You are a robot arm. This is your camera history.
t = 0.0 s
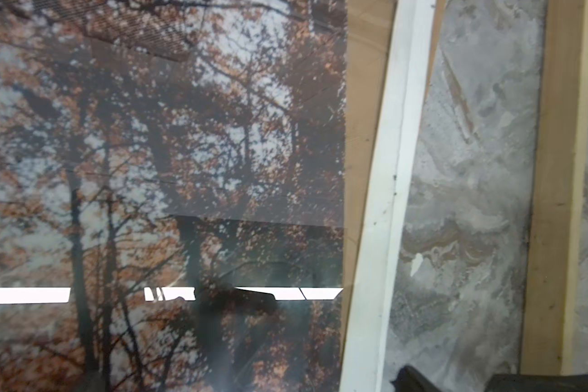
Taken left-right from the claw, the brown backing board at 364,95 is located 5.6 centimeters right.
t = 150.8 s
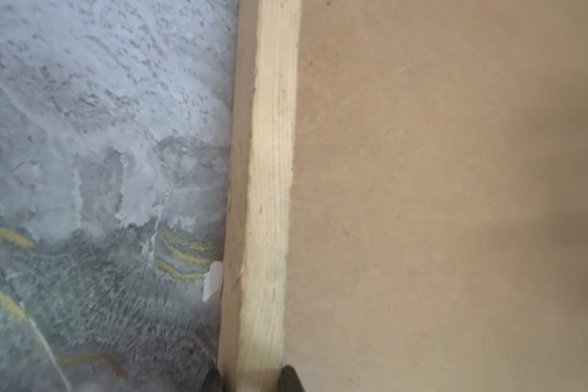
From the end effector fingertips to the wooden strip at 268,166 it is 6.3 centimeters.
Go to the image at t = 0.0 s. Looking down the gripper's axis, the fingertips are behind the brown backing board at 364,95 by 9.0 centimeters.
